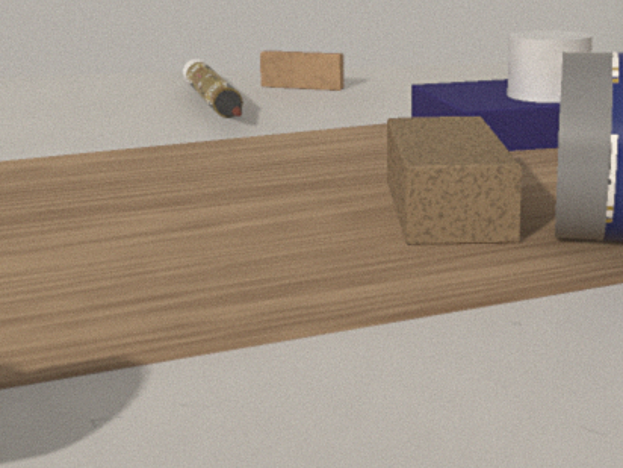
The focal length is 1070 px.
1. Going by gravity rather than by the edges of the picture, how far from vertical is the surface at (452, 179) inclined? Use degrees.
0
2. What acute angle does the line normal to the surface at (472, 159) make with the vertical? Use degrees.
2
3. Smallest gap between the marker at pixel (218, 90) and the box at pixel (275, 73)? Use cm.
2.8
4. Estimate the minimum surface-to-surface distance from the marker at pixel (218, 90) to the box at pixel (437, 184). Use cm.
13.2
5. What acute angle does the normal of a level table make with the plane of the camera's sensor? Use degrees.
18
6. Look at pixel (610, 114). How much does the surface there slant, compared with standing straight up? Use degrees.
32
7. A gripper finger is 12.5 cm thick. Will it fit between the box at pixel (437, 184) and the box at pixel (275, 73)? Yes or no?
Yes.
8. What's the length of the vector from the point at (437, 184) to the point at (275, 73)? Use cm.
32.4
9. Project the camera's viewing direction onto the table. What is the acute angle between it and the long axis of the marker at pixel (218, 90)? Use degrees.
14
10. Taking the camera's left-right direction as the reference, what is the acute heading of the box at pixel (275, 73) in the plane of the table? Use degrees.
21
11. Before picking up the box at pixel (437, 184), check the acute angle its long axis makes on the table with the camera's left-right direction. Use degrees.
90
